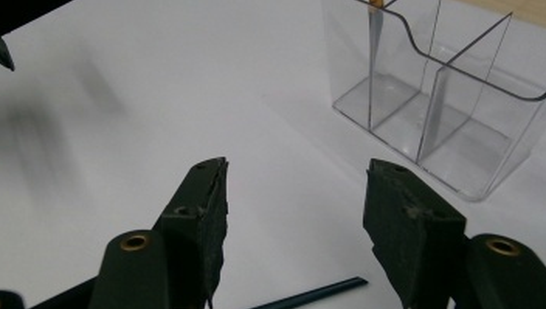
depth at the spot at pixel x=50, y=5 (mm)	576
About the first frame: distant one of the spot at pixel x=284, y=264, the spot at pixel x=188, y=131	spot at pixel x=188, y=131
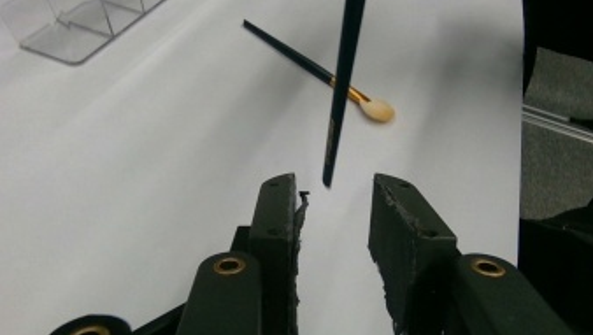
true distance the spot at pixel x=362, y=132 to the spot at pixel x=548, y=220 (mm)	262
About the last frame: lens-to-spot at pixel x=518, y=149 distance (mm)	273
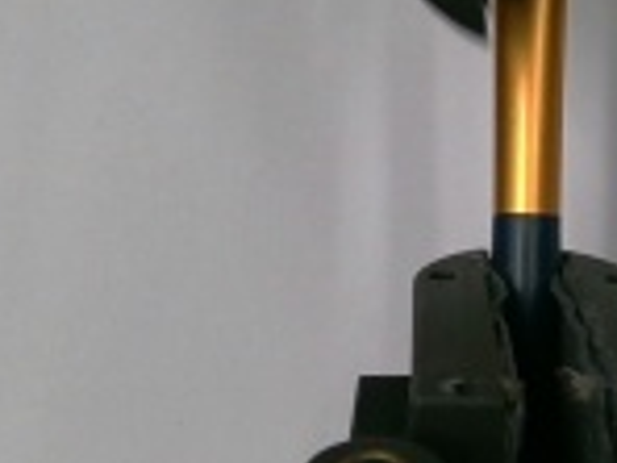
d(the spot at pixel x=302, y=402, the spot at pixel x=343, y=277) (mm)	20
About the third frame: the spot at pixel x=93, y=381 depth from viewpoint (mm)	144
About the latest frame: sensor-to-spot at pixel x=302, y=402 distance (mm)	135
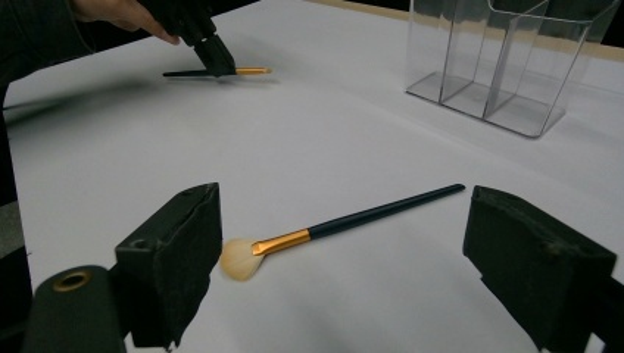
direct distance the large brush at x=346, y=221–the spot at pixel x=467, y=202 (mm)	79
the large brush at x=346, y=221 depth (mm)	199
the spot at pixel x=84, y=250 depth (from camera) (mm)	215
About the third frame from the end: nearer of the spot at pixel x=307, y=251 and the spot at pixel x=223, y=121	spot at pixel x=307, y=251
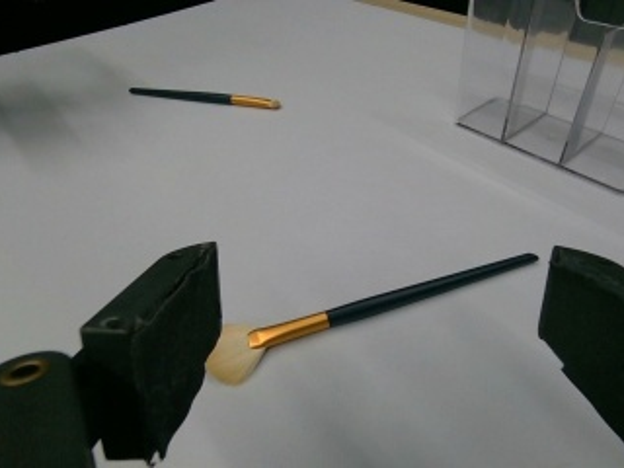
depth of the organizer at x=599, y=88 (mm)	216
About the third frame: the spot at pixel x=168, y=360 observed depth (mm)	142
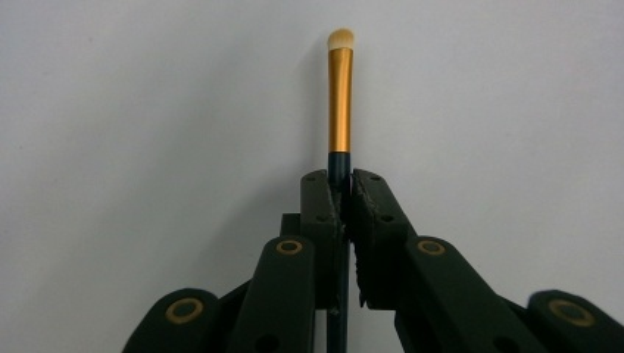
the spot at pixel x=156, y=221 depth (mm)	119
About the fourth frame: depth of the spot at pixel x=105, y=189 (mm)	263
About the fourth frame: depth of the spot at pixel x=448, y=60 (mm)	264
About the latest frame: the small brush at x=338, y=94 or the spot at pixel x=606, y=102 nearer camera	small brush at x=338, y=94
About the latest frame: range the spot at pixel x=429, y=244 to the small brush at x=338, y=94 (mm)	48
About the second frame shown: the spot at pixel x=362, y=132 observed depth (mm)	271
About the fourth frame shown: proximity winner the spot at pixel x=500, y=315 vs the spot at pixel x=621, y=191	spot at pixel x=500, y=315
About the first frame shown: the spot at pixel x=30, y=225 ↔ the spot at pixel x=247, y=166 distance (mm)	183
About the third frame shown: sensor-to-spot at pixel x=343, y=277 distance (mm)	140
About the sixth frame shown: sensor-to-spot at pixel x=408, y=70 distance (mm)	129
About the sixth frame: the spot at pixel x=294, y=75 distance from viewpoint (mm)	126
